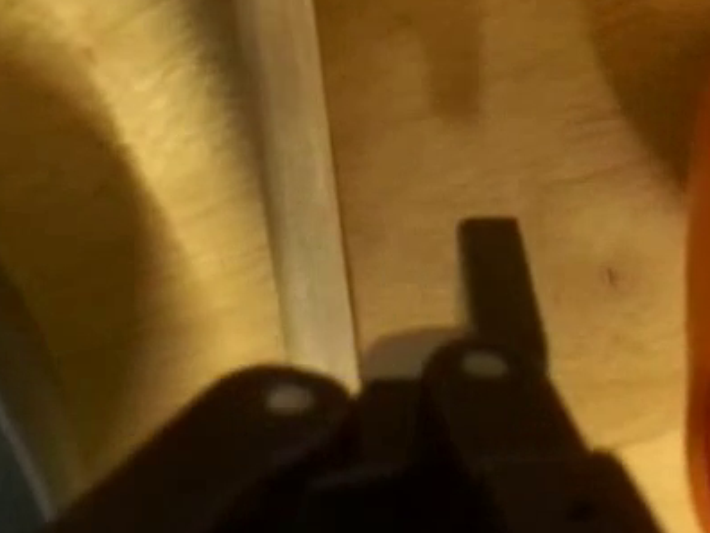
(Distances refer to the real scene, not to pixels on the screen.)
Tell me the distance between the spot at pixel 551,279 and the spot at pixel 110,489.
14 cm
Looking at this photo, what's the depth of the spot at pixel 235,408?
12 cm
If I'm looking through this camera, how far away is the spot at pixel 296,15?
20 cm
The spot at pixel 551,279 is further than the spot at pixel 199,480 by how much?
12 cm
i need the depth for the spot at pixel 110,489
11 cm
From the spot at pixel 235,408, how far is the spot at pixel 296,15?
10 cm
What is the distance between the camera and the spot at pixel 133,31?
22 cm
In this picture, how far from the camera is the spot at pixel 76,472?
18 cm
